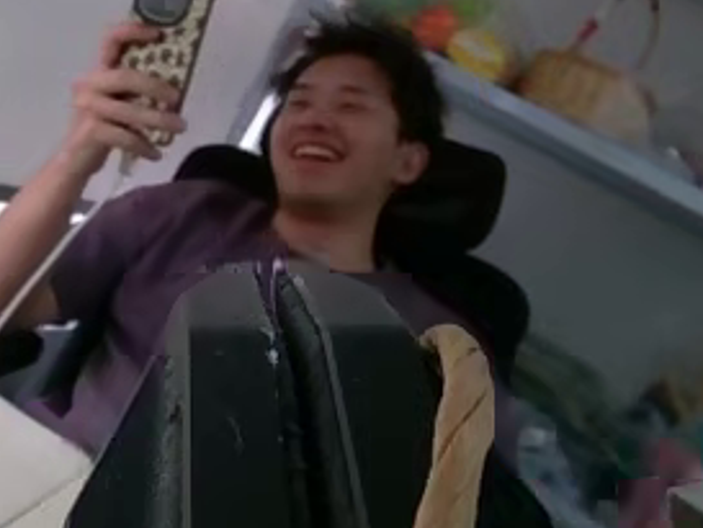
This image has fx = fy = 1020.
seated person visible = yes
less depth (point (x=307, y=323) vs the phone) = point (x=307, y=323)
